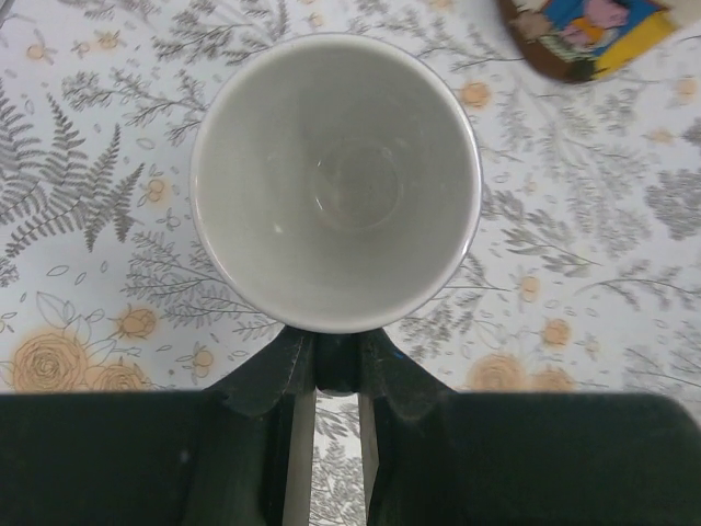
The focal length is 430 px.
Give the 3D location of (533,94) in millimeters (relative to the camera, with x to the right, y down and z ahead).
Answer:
(134, -120, 298)

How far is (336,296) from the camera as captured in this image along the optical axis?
0.116 metres

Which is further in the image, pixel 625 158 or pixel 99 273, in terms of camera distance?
pixel 625 158

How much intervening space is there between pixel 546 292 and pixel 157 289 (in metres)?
0.256

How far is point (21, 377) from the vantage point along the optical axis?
0.249 metres

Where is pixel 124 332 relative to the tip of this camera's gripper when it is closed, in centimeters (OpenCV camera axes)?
(-13.0, 2.2, 10.8)

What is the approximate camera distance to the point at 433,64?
0.948ft

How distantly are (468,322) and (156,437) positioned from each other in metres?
0.274

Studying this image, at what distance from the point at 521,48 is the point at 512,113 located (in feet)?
0.144

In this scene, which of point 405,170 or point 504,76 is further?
point 504,76

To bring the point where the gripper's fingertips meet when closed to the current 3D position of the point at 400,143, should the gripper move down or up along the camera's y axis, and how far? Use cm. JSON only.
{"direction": "up", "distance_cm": 5.5}

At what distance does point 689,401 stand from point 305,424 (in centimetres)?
34.4

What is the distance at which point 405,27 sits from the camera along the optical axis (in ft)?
0.942

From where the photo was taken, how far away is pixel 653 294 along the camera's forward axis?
1.003 ft

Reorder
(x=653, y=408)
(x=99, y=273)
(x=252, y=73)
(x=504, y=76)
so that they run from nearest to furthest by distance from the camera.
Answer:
1. (x=653, y=408)
2. (x=252, y=73)
3. (x=99, y=273)
4. (x=504, y=76)

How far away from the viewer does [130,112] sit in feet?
0.859

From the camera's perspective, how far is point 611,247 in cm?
30.2

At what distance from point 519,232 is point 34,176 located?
0.310 m

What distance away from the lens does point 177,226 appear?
264 millimetres

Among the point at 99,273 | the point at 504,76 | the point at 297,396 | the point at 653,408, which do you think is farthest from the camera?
the point at 504,76

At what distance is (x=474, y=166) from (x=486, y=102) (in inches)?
8.76

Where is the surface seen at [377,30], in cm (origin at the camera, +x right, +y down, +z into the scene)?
(2.4, -15.8, 28.5)

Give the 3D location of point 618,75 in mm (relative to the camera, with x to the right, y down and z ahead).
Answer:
(200, -139, 307)

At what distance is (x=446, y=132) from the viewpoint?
105mm

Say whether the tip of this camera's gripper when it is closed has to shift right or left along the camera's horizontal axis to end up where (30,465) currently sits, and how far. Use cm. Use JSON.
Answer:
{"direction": "left", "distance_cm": 2.1}

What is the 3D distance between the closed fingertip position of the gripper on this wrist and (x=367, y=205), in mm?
41

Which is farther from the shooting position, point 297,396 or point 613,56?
point 613,56
